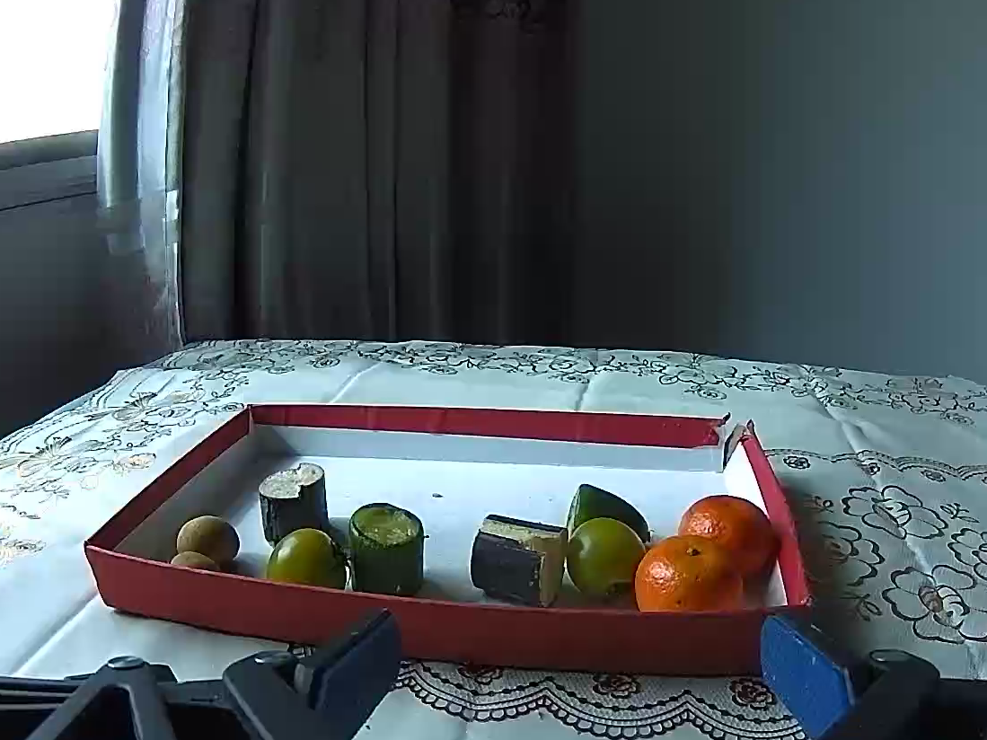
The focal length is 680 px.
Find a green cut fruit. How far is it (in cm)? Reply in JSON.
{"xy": [590, 502], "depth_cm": 31.7}
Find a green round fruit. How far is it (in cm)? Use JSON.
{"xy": [306, 559], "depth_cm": 25.8}
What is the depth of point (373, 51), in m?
0.816
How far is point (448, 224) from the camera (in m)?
1.040
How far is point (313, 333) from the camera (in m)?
0.867
